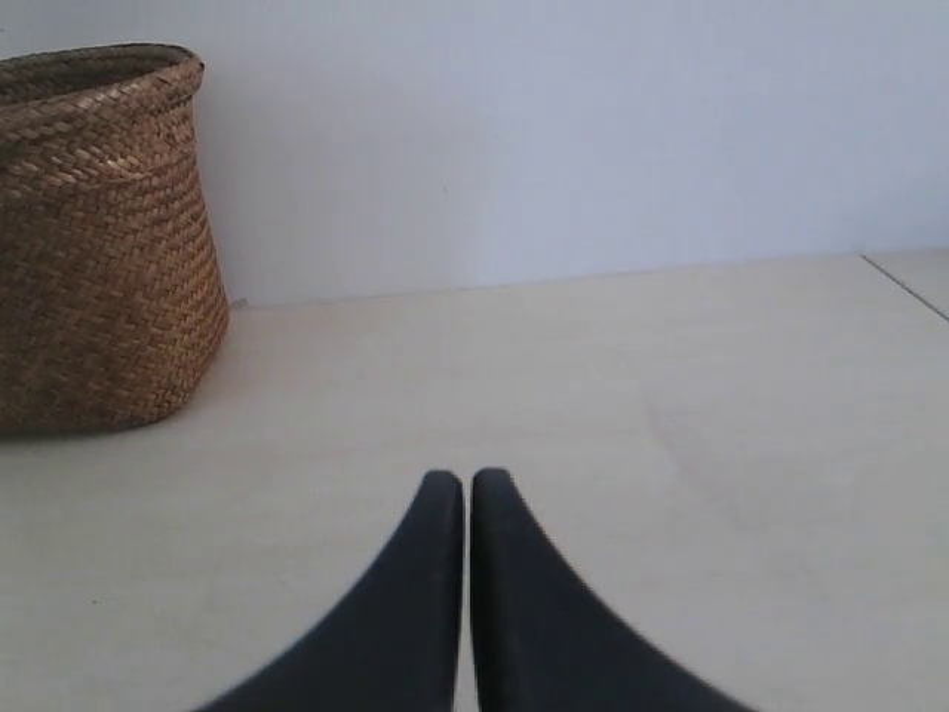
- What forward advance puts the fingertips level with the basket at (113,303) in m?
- Approx. 0.358 m.
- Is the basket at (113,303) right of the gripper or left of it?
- Left.
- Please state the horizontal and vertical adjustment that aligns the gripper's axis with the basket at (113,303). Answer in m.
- Left 0.230 m, down 0.082 m.
